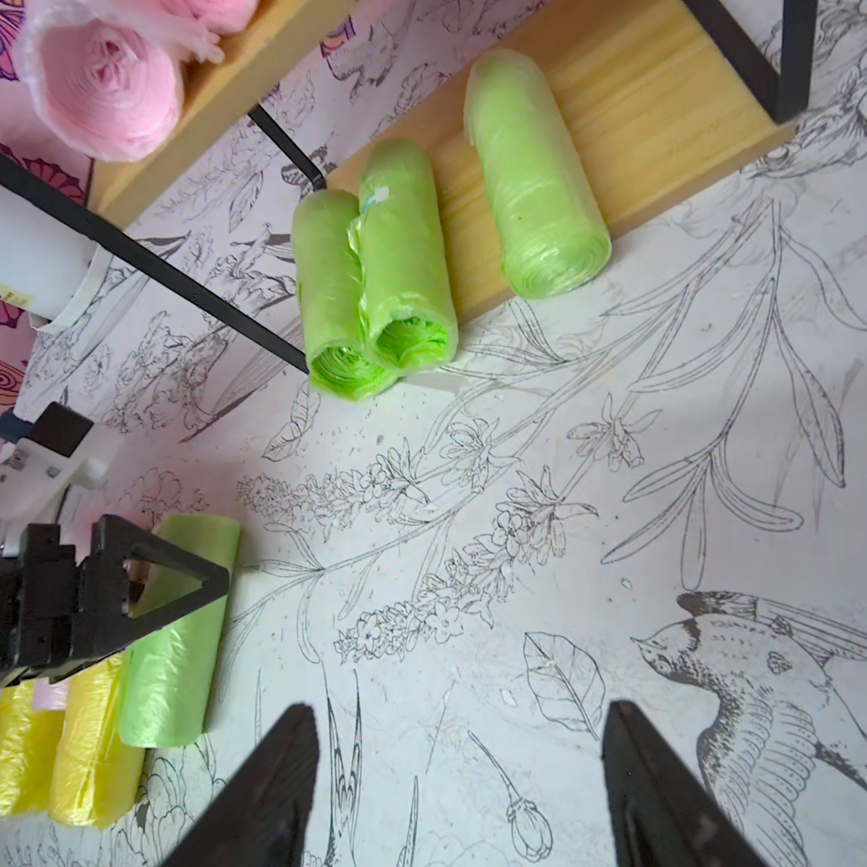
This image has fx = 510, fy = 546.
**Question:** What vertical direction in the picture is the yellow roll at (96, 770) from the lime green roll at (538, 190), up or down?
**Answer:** Down.

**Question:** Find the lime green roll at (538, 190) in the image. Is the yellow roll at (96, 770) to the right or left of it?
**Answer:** Left.

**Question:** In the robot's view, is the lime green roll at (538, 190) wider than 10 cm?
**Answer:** No.

